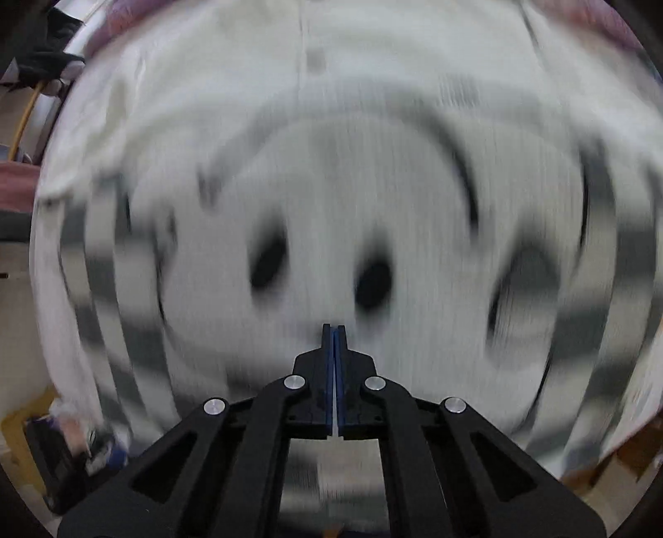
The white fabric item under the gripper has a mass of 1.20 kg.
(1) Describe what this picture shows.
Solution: A black two-fingered gripper is held over a white cloth item with a cartoon face and grey checks, with some clutter around the edges.
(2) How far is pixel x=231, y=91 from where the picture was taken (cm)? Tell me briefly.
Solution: Approximately 12.8 centimetres.
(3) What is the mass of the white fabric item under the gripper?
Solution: 1.20 kg
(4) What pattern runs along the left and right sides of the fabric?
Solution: Grey and white checks
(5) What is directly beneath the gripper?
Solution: A white cloth item
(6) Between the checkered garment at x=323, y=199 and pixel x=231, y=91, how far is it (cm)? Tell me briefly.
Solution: About 10.4 centimetres, straight-line.
